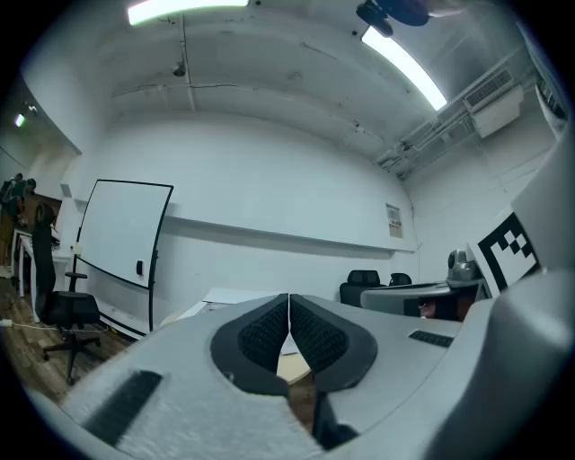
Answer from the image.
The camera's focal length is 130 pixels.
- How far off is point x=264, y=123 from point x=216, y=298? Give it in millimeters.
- I'd say 2032 mm.
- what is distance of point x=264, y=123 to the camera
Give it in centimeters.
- Looks like 156.2 cm.
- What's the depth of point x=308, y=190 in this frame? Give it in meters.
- Depth: 1.496 m.
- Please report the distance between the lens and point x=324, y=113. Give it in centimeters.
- Roughly 141.2 cm.
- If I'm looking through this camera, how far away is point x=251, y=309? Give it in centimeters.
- About 7.9 cm from the camera.
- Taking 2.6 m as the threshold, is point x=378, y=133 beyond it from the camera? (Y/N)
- N
